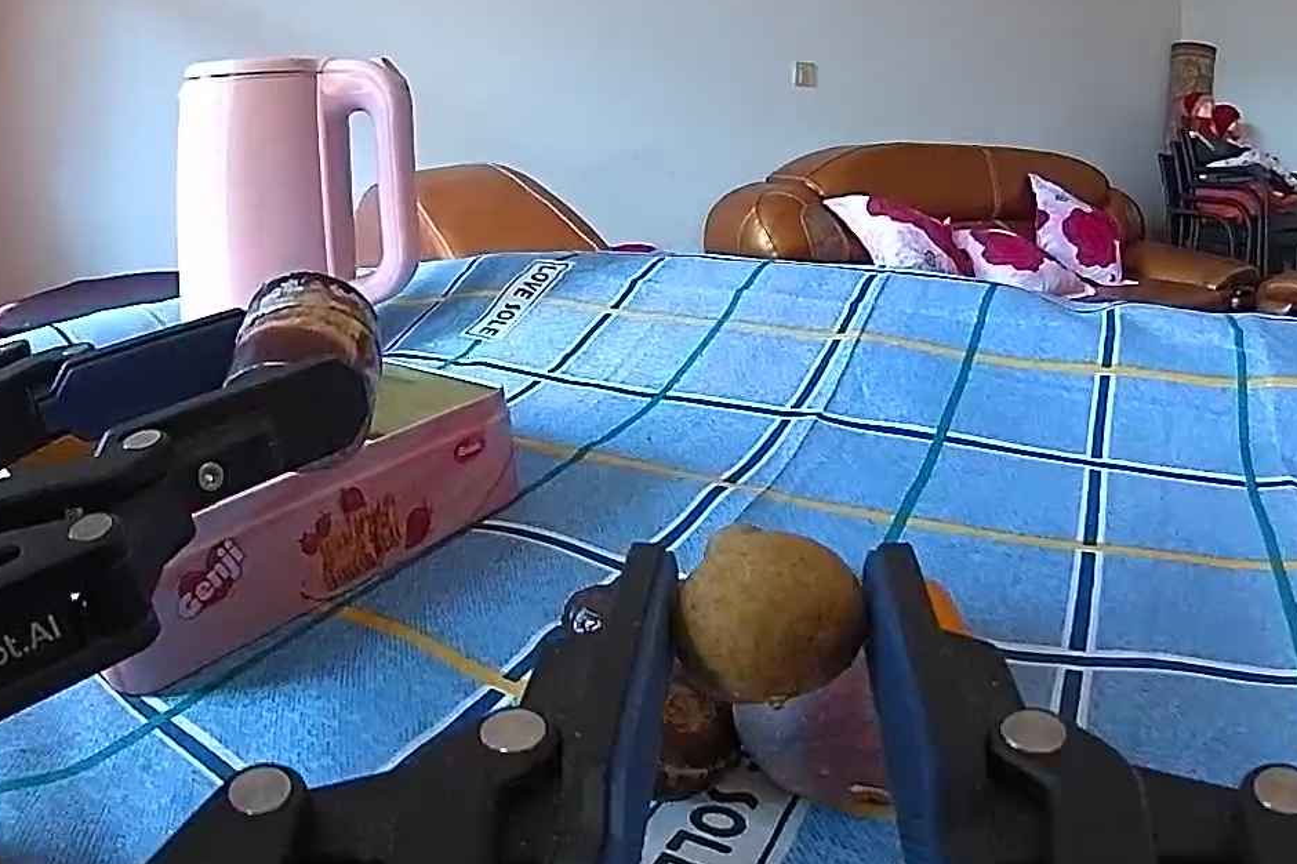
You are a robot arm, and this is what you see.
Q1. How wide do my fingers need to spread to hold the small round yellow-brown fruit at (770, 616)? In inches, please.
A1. 1.0

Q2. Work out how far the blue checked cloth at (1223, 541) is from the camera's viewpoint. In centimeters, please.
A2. 30.6

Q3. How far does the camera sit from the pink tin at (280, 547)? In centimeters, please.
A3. 24.3

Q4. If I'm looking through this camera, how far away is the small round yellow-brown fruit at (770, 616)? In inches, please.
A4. 4.2

